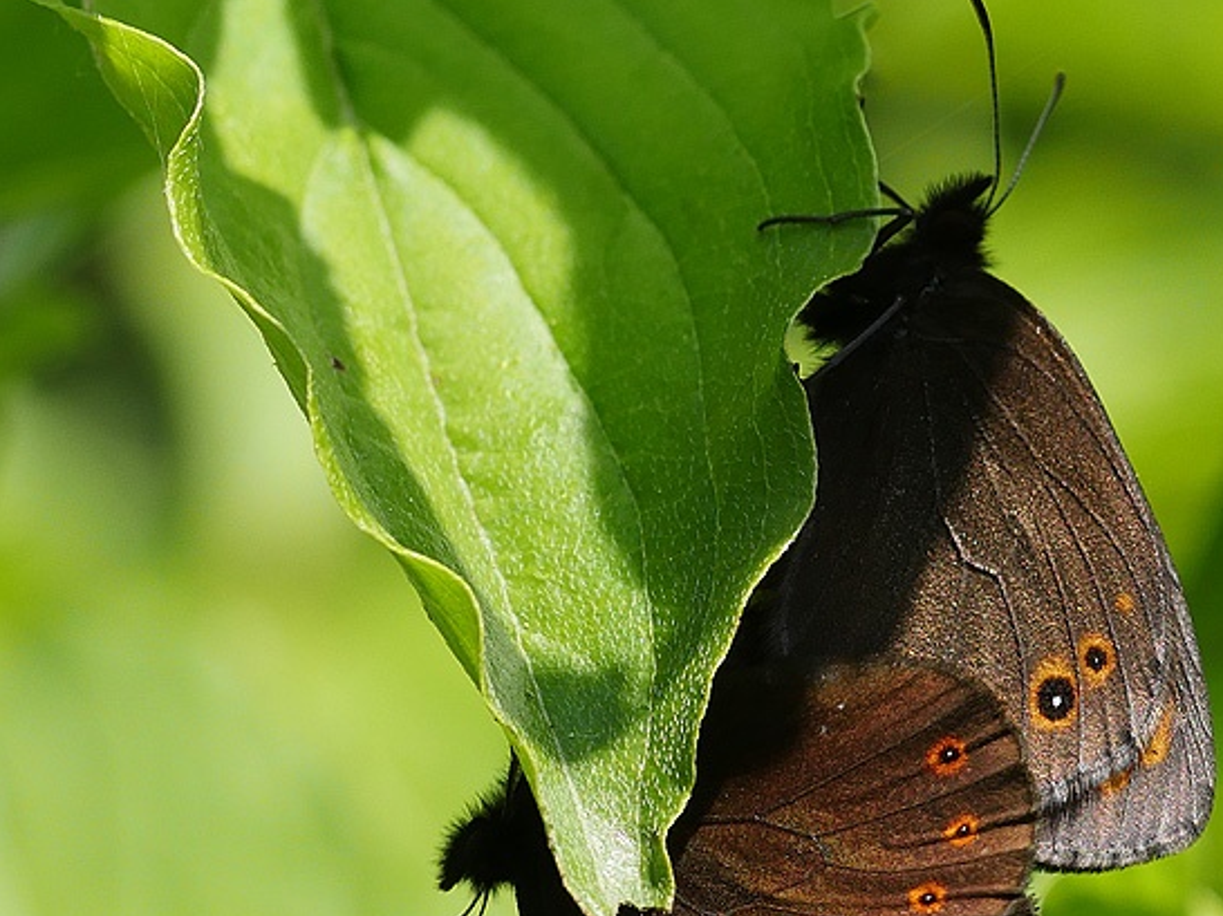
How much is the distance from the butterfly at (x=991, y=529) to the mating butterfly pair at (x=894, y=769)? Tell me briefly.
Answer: My estimate is 0.013 metres.
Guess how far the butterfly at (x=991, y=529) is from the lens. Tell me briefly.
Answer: Roughly 0.137 metres.
